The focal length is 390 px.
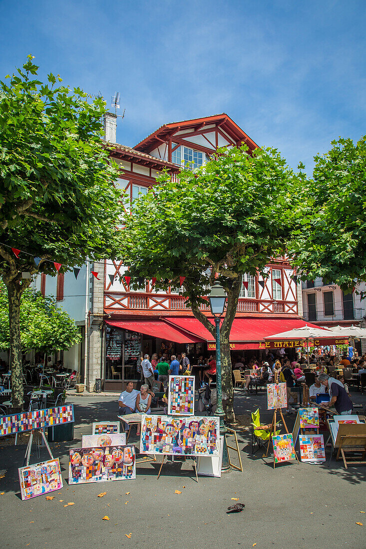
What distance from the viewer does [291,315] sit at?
2380 centimetres

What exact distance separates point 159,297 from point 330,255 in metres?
11.5

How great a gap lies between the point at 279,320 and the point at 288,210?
14.9 metres

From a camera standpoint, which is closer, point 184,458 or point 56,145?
point 56,145

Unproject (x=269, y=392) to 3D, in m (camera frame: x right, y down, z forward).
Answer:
(1.89, 2.57, 8.44)

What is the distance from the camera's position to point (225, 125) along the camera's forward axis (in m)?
21.3

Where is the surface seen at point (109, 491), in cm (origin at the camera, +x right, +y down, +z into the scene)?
(-113, 332, 591)

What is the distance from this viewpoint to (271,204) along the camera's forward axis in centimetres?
908

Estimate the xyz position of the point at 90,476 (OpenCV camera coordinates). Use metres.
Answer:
(-1.48, 3.23, 6.19)

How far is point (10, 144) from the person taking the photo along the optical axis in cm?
606

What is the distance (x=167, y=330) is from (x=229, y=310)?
684cm

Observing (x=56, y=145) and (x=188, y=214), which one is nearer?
(x=56, y=145)

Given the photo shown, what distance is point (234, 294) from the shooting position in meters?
11.0

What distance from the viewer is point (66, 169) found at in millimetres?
6578

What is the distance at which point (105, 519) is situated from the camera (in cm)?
499

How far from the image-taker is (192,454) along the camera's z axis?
6469 mm

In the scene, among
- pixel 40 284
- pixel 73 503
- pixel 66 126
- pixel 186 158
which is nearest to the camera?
pixel 73 503

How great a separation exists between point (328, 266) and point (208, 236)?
272cm

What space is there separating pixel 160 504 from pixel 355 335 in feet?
43.1

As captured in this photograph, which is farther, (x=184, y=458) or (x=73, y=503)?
(x=184, y=458)

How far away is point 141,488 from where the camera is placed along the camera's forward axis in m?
6.06

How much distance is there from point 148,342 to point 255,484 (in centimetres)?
1245

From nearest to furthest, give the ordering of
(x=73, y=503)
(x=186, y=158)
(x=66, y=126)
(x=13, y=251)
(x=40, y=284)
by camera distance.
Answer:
(x=73, y=503), (x=66, y=126), (x=13, y=251), (x=186, y=158), (x=40, y=284)
